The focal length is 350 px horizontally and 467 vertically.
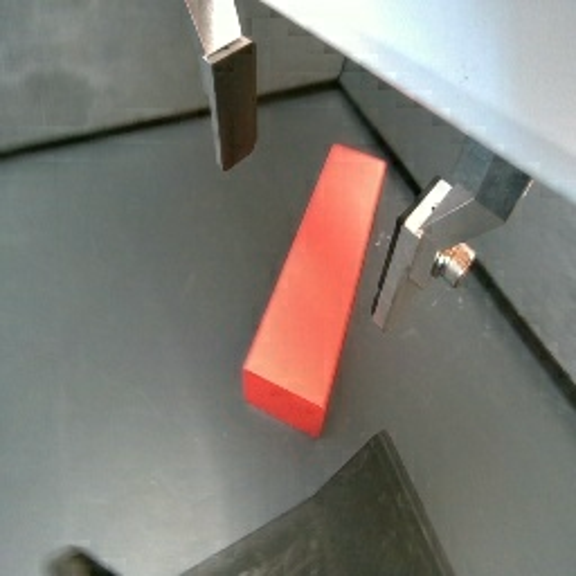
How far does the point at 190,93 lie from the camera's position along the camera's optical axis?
0.969 ft

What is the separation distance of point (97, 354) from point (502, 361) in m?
0.23

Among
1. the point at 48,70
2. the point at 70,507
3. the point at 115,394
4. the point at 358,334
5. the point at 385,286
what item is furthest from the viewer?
the point at 48,70

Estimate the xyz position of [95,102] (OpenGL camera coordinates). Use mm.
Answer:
(-146, 111, -274)

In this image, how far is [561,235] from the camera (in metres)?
0.20

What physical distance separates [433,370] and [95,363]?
185mm

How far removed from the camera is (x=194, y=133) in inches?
11.58

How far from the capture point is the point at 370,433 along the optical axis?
6.98 inches

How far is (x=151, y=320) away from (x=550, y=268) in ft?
0.76

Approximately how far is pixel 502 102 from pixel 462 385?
0.16 meters

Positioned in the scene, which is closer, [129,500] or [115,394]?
[129,500]

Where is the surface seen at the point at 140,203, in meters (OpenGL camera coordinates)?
(-0.100, 0.046, -0.249)

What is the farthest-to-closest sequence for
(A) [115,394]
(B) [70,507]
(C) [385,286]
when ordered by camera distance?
(A) [115,394] > (B) [70,507] > (C) [385,286]

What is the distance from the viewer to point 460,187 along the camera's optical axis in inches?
3.78

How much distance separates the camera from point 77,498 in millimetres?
155

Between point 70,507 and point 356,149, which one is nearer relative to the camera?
point 70,507

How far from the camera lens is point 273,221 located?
24.8cm

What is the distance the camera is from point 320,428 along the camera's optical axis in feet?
0.55

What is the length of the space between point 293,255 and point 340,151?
86 mm

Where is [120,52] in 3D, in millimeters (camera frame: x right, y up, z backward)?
(-127, 140, -275)

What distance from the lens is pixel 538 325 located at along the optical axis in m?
0.20

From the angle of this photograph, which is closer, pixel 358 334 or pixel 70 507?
pixel 70 507

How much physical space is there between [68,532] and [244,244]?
0.487 ft
